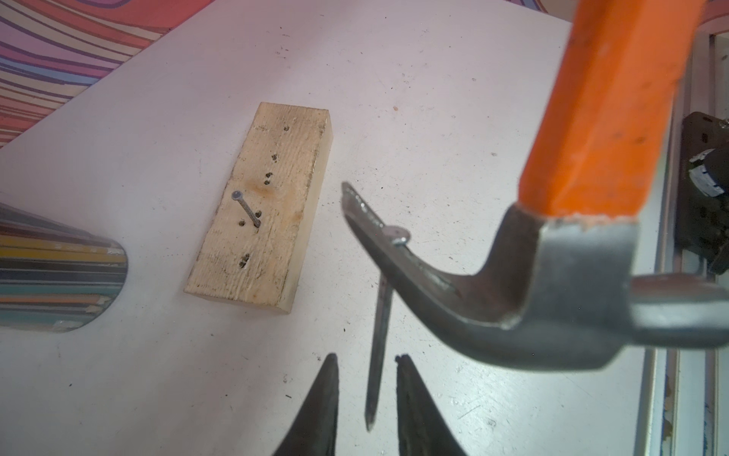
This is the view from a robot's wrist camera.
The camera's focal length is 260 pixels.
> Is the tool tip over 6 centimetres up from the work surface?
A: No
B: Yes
B
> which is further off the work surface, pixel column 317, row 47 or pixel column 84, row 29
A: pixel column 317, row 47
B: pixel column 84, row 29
B
